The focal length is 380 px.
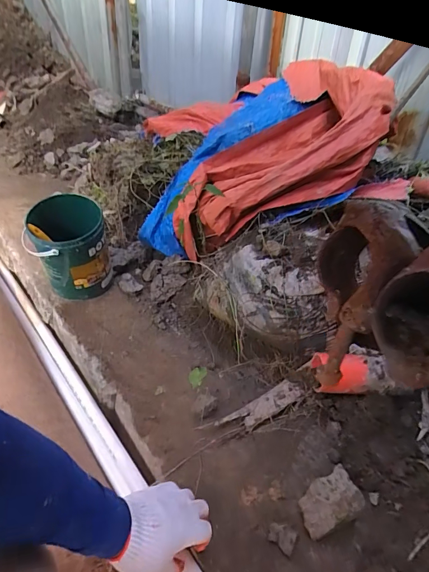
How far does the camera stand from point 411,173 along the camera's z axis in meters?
0.915

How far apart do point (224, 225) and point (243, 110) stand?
15.92 inches

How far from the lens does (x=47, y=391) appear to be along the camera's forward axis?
2.482 feet

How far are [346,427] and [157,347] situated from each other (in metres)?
0.431

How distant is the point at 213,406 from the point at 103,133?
141.0cm

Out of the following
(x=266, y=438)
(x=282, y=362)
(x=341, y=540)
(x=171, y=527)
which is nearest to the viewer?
(x=171, y=527)

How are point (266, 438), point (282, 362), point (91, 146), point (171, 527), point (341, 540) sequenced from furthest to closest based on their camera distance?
point (91, 146) → point (282, 362) → point (266, 438) → point (341, 540) → point (171, 527)

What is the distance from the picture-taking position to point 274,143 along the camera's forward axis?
103.4 cm

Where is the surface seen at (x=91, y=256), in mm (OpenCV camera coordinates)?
(-279, -67, 858)

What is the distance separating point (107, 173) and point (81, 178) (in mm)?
158

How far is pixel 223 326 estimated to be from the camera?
864mm

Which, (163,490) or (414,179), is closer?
(163,490)

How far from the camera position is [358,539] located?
0.579 metres

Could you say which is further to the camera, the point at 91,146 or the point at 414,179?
the point at 91,146

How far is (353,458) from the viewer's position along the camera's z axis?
669 millimetres

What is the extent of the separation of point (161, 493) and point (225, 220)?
0.602m

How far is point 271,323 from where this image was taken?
763 millimetres

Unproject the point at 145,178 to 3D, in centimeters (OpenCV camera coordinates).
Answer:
(-19.8, -30.6, 108.3)

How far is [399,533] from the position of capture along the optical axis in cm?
59.0

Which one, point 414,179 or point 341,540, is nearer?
point 341,540

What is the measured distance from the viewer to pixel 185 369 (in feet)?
2.715

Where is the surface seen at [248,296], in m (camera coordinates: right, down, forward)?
(0.069, 0.021, 0.770)

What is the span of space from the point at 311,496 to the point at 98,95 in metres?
1.834
